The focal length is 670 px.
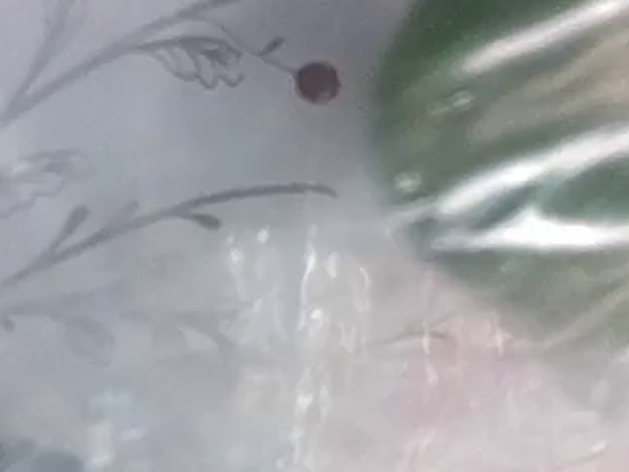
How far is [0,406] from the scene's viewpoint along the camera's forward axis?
66 millimetres

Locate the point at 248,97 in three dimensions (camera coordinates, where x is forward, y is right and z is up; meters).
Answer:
(0.079, -0.008, 0.017)

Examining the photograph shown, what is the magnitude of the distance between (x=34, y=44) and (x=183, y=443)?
5.2 centimetres

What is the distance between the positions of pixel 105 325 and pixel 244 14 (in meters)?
0.040

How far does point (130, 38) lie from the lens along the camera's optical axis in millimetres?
66

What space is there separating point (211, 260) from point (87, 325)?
0.018m

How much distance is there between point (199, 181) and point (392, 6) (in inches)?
1.57

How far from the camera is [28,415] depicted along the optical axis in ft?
0.226

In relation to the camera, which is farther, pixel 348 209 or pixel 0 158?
pixel 348 209

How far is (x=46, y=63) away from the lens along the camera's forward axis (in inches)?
2.36

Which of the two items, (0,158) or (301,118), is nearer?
(0,158)

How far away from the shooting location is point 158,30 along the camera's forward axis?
68 mm

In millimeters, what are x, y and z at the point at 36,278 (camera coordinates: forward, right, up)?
(65, -29, -4)

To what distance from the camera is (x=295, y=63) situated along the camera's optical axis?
0.273 feet

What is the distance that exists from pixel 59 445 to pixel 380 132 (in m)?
0.061

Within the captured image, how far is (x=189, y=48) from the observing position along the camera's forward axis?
0.234 feet

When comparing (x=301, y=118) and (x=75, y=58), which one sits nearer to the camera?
(x=75, y=58)

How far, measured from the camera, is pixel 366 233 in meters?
0.097

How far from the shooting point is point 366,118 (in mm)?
95

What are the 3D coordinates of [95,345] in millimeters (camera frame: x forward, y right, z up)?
(73, -25, -12)
